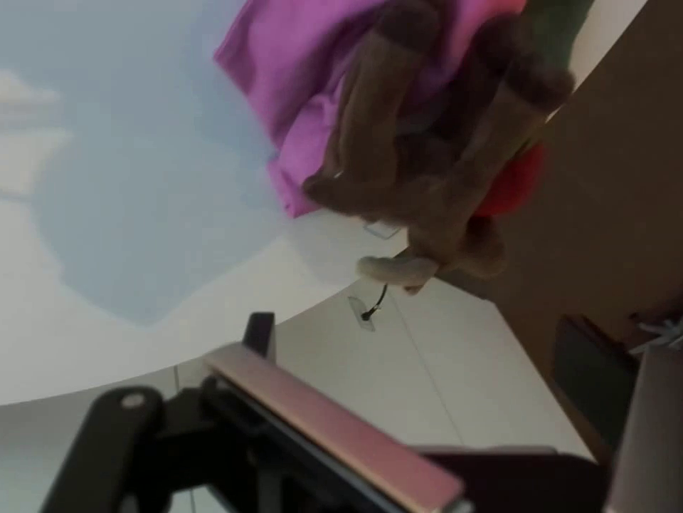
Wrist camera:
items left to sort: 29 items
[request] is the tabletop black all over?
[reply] No, the tabletop is white, with a bluish-grey shadow on it.
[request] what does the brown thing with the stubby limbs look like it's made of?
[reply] soft plush fabric
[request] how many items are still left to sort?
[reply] 29 items
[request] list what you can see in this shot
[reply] A brown plush toy, a pinkish-purple cloth, something red, a white table, white panels behind it, a brown floor and parts of the gripper.
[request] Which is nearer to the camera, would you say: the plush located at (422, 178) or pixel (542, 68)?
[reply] Pixel (542, 68)
